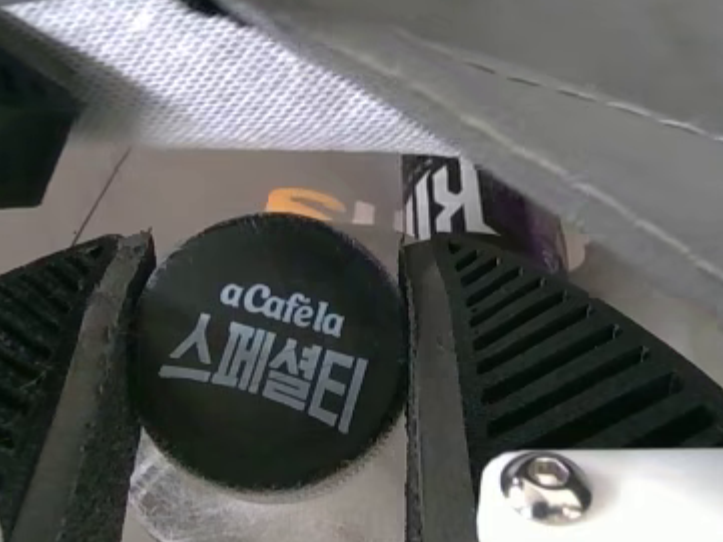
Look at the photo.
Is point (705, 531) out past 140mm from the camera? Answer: no
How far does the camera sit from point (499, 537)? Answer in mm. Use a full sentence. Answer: The distance from the camera to point (499, 537) is 64mm.
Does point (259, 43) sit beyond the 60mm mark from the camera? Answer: yes
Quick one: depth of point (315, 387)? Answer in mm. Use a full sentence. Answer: The camera sees point (315, 387) at a depth of 101mm.
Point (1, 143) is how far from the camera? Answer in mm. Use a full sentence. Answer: Looking through the camera, point (1, 143) is about 109mm away.
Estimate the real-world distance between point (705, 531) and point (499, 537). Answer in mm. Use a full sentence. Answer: The distance of point (705, 531) from point (499, 537) is about 16mm.
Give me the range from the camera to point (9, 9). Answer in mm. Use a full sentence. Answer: By my estimate, point (9, 9) is 113mm from the camera.
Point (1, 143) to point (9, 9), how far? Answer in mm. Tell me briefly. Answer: Straight-line distance, point (1, 143) to point (9, 9): 22mm.
